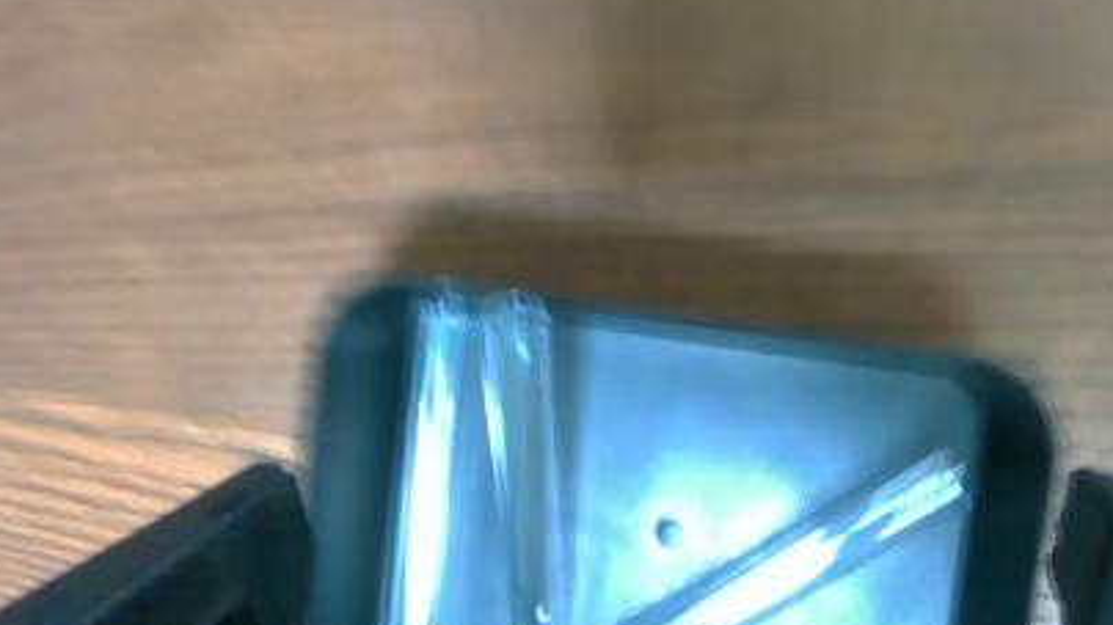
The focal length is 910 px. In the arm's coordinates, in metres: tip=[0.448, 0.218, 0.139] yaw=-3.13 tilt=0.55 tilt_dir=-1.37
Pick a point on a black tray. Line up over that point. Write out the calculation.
Black tray: pixel (367, 541)
Spot straight below the gripper: (745, 381)
Error right in the image ≈ -0.105 m
Error up in the image ≈ -0.049 m
Image right, in the arm's axes = (cos(yaw), sin(yaw)) = (cos(-3.13), sin(-3.13)) = (-1.000, -0.012)
Image up, in the arm's axes = (-sin(yaw), cos(yaw)) = (0.012, -1.000)
Move = error right · image right + error up · image up = -0.105 · (-1.000, -0.012) + (-0.049) · (0.012, -1.000) = (0.104, 0.050) m
New position = tip + move = (0.448, 0.218) + (0.104, 0.050) = (0.552, 0.268) m
Length of the move = √(0.104² + 0.050²) = 0.115 m
Lined up before the move (within 0.02 m)? 0.115 ≥ 0.02, so no
